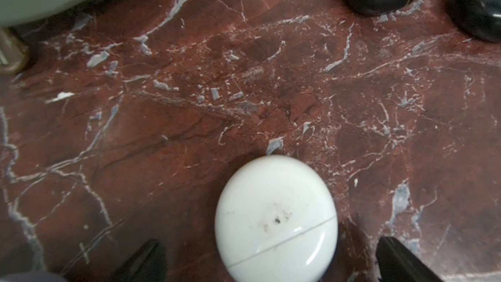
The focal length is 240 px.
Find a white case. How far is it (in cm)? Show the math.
Pixel: (275, 227)
Opposite edges: (215, 237), (337, 217)
Apparent span = √((337 − 215)² + (237 − 217)²) = 124 px
True span ≈ 4.8 cm
Distance = focal length × true span ÷ apparent span = 240 × 4.8 ÷ 124 = 9.3 cm
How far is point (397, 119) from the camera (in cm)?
12.7
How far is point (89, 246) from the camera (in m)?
0.108
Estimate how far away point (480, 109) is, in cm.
12.8
